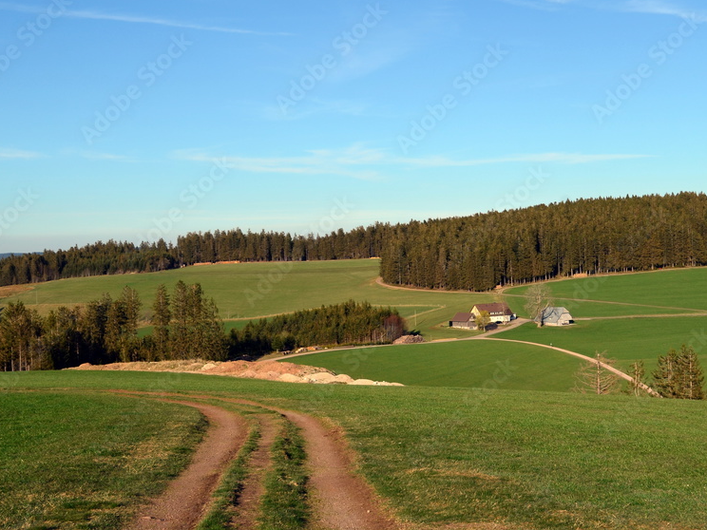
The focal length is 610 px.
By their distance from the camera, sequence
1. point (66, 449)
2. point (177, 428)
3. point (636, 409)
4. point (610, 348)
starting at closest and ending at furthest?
1. point (66, 449)
2. point (177, 428)
3. point (636, 409)
4. point (610, 348)

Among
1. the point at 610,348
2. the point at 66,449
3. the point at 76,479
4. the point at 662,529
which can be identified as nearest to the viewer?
the point at 662,529

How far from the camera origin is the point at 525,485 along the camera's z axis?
1398 centimetres

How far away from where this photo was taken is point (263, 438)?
20.7 meters

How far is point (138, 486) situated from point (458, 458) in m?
8.18

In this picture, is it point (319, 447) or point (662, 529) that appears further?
point (319, 447)

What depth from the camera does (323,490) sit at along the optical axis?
47.4ft

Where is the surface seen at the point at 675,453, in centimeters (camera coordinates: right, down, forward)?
(937, 550, 1743)

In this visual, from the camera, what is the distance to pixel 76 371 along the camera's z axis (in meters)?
52.2

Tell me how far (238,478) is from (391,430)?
734 cm

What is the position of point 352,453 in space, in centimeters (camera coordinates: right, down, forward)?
(-2, 555, 1814)

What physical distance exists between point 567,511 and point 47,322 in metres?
79.9

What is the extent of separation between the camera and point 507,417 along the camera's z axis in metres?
24.2

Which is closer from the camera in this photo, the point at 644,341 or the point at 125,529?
the point at 125,529

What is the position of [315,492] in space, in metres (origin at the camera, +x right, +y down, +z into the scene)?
(-0.87, 5.25, 14.29)

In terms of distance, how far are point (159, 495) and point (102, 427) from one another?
29.5ft

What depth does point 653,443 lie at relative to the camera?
61.9 ft

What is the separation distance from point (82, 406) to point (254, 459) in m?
12.7

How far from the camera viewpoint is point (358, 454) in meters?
17.9

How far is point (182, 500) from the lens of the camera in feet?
44.5

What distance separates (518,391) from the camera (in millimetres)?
36495

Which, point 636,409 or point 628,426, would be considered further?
point 636,409

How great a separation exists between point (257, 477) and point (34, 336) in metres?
71.6
